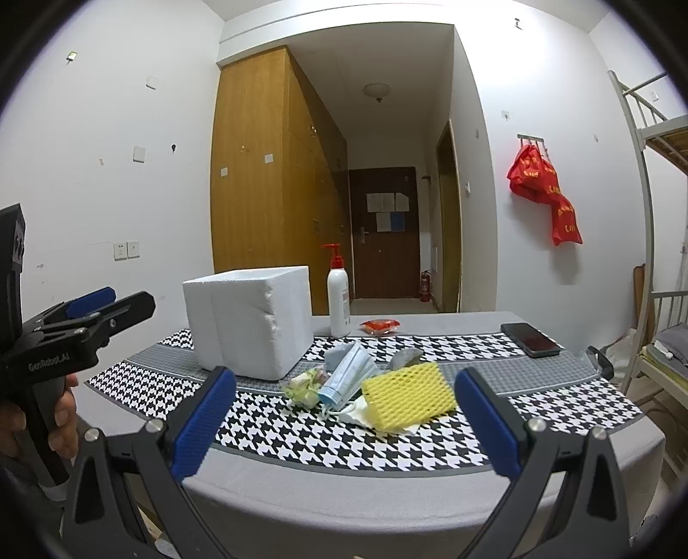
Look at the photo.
Report the depth value at the spot at (288, 132). Answer in a sentence. From where the picture was taken, the spot at (288, 132) is about 1.57m away.
Which object lies further away from the lens, the mask pack @ (347, 379) or the spot at (382, 175)? Answer in a sentence. Of the two, the mask pack @ (347, 379) and the spot at (382, 175), the farther is the spot at (382, 175).
Quick one: depth of the yellow sponge @ (407, 396)? Answer in a sentence. The range from the camera to the yellow sponge @ (407, 396) is 0.28m.
Compute the depth of the spot at (433, 208) in camera coordinates. Answer in a sentence. The z-distance from the camera to the spot at (433, 208) is 3.30m.
Between the spot at (169, 357) and the spot at (411, 75), which is nearer the lens? Answer in a sentence. Comparing how far the spot at (411, 75) and the spot at (169, 357) are from the camera, the nearer is the spot at (169, 357).
So how far away from us is the spot at (359, 299) in this picture? Answer in a sentence. The spot at (359, 299) is at a depth of 4.15m.
So how far is the mask pack @ (347, 379) from the spot at (411, 75)? Answer in a sentence. Measured in 3D, the distance from the mask pack @ (347, 379) to the spot at (411, 75) is 2.71m.
